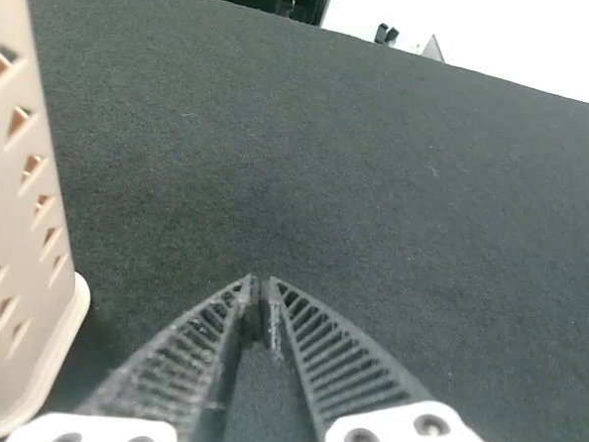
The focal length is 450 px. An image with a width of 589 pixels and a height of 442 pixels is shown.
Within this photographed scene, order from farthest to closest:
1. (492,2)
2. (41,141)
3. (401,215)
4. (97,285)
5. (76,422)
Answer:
(492,2) > (401,215) > (97,285) > (41,141) > (76,422)

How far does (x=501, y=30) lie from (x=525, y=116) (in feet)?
3.146

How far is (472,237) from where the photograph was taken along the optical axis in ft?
0.986

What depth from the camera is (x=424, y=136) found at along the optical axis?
364 millimetres

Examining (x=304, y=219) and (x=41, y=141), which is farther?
(x=304, y=219)

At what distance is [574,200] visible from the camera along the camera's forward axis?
14.10 inches

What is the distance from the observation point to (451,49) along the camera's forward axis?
142.5 centimetres

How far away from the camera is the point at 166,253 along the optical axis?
23.5cm

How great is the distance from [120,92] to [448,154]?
248mm

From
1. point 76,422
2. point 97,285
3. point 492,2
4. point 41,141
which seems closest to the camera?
point 76,422

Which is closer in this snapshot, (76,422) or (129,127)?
(76,422)

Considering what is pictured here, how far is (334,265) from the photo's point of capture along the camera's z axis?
0.846 ft

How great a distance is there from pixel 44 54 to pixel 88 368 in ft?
0.748

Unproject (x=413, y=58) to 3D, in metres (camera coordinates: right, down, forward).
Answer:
(0.117, -0.159, 0.439)

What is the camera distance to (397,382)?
90 mm

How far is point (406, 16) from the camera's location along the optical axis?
1.768 m

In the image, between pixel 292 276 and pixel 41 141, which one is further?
pixel 292 276

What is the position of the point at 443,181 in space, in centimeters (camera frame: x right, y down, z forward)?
(11.0, -2.9, 33.2)

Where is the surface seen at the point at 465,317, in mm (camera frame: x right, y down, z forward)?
(97, 55, 257)

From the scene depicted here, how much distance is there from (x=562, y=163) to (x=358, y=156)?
19.5 cm

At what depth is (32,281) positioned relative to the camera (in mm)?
147

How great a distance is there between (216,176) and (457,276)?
6.27 inches
